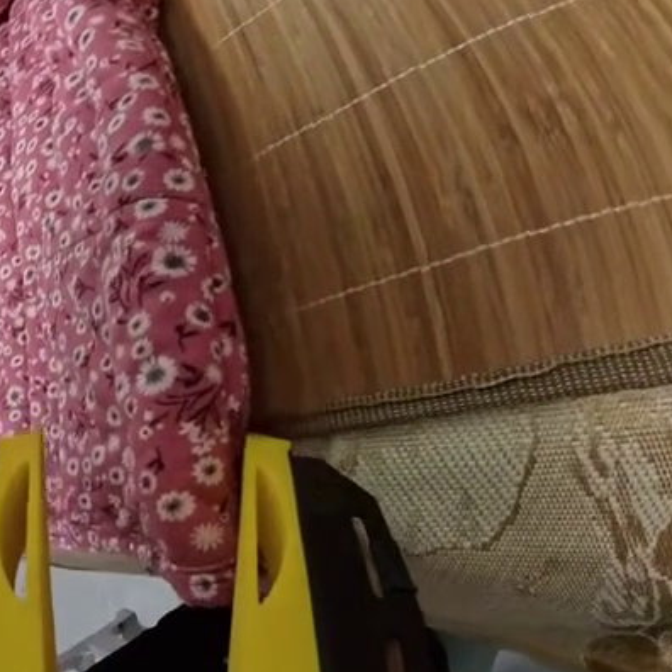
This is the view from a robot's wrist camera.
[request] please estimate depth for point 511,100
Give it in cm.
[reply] 13.6 centimetres.
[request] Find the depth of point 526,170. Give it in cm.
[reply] 13.4 centimetres.
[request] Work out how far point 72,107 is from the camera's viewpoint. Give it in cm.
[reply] 19.4 centimetres.
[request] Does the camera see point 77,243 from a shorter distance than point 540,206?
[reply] Nope.
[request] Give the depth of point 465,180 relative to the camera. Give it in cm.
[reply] 14.2 centimetres.
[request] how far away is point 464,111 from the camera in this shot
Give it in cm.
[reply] 14.2 centimetres.
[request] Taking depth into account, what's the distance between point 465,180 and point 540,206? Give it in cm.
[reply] 2.3 centimetres.
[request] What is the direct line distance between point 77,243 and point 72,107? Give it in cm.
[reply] 6.8 centimetres.
